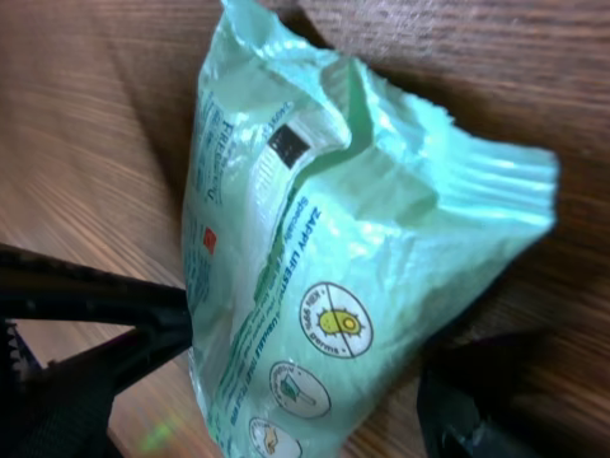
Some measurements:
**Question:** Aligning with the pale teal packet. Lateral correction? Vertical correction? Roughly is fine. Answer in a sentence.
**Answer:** Move the gripper 2 centimeters right and 5 centimeters up.

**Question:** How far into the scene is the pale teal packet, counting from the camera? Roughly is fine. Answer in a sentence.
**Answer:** It's roughly 6 centimeters from the lens.

